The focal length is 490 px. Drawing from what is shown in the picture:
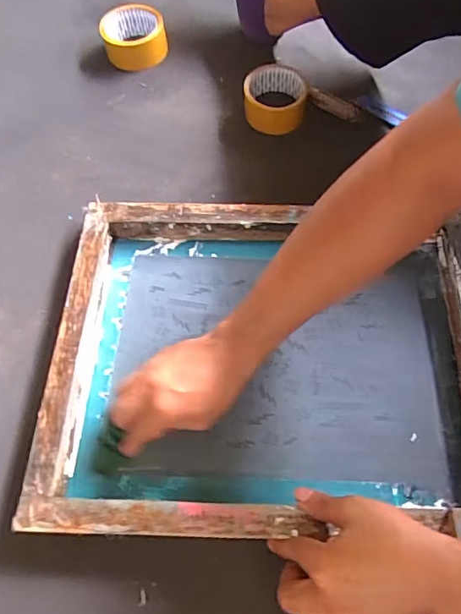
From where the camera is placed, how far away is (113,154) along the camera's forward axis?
66.0 centimetres

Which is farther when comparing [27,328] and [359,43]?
[359,43]

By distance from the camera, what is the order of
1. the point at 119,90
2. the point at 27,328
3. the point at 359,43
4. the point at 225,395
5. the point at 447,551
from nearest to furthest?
the point at 447,551
the point at 225,395
the point at 27,328
the point at 359,43
the point at 119,90

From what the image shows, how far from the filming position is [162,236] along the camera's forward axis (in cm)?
60.5

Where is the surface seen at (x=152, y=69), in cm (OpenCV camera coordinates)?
(-11.6, -36.1, 71.4)

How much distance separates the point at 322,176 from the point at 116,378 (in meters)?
0.366

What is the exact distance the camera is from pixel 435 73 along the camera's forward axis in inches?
25.83

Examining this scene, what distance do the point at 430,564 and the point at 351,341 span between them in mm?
236

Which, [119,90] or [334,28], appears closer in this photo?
[334,28]

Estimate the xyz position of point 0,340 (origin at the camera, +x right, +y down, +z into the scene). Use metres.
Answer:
(-0.261, 0.034, 0.569)

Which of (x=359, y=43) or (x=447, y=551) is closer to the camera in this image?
(x=447, y=551)

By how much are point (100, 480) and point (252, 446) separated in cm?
15.5

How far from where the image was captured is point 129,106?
0.696 meters

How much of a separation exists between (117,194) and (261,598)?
1.603 ft

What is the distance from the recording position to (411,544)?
0.377 meters

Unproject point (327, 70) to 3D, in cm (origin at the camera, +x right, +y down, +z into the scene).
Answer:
(15.4, -37.6, 73.7)

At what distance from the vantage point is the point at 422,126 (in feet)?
1.173

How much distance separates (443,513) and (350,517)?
0.341ft

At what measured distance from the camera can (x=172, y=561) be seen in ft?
1.543

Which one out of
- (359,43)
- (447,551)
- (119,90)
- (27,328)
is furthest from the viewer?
(119,90)

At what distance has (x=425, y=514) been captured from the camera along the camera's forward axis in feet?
1.443

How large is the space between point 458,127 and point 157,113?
461 mm

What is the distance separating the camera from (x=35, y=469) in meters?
0.476
